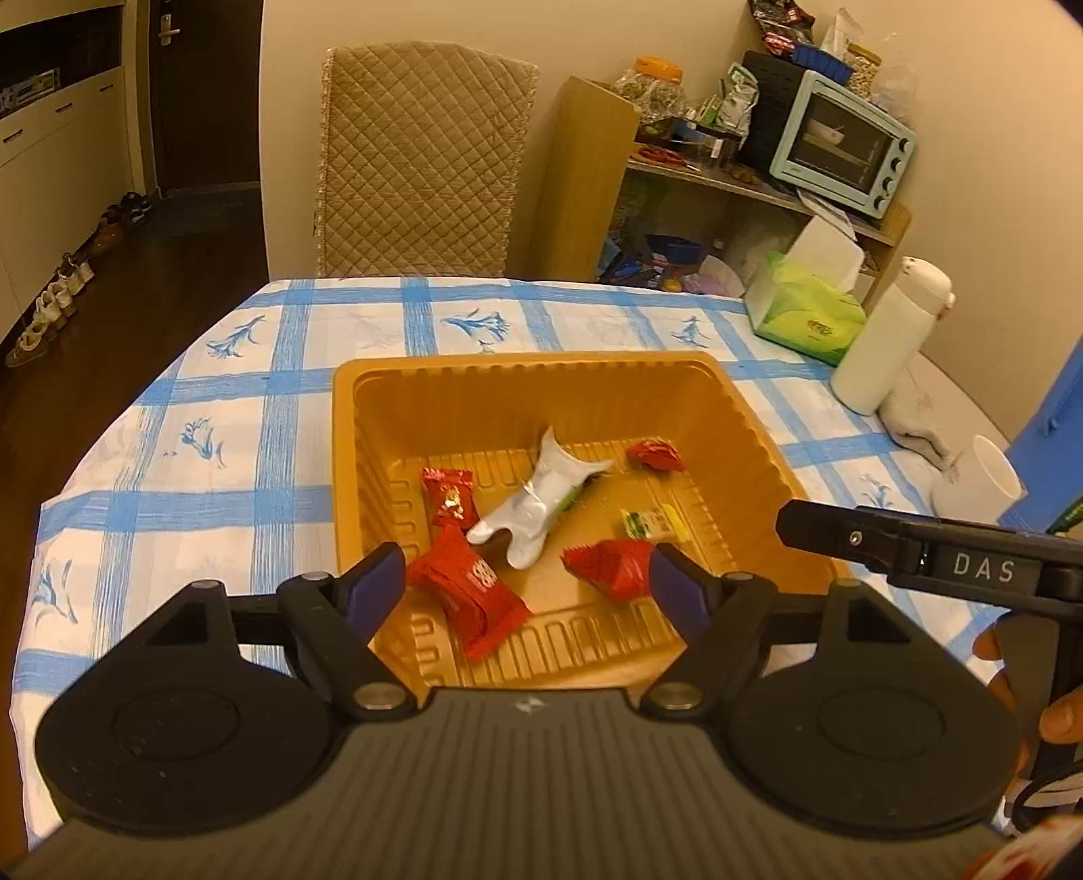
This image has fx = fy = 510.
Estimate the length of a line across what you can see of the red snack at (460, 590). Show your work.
Actual size ≈ 6.2 cm
Edges: (427, 552), (503, 640)
Size in the image = √((503 − 427)² + (640 − 552)²) = 116 px
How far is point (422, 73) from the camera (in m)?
0.797
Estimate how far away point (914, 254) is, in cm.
102.5
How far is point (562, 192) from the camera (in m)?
1.103
